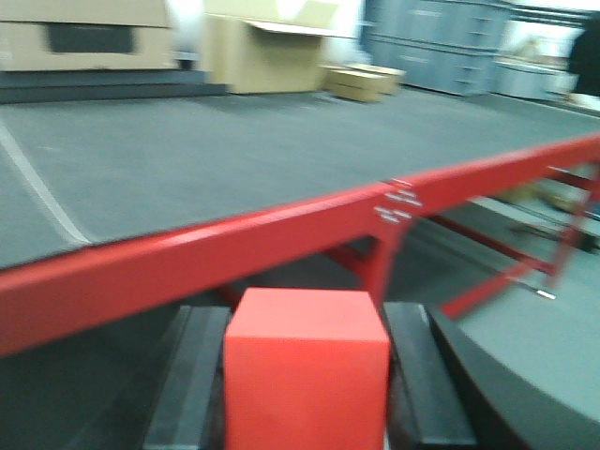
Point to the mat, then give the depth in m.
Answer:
(234, 149), 1.074 m

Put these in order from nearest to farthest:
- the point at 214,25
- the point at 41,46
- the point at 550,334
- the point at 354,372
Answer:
the point at 354,372 < the point at 41,46 < the point at 214,25 < the point at 550,334

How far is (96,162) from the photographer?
90.7cm

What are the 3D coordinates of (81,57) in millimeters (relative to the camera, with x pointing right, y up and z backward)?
(-592, 408, -1267)

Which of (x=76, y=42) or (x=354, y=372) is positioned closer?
(x=354, y=372)

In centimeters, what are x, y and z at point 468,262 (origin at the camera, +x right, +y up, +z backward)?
(86.5, -27.7, -239.6)

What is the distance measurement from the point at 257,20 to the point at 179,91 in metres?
0.374

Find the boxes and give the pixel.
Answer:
(271, 56)

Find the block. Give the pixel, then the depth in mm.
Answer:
(307,370), 95 mm

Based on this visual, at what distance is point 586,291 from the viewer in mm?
2253

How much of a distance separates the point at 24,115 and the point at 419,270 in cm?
176.5

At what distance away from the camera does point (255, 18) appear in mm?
1576

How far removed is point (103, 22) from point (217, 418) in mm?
1394

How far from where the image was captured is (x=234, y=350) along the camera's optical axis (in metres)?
0.095

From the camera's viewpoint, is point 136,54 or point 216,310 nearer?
point 216,310

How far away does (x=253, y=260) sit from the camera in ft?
2.547

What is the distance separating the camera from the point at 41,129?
3.495 ft

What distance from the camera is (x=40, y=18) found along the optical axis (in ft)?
3.858

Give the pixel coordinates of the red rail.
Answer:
(187,258)

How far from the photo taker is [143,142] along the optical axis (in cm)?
105.1

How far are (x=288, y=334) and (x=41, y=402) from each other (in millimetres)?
1565
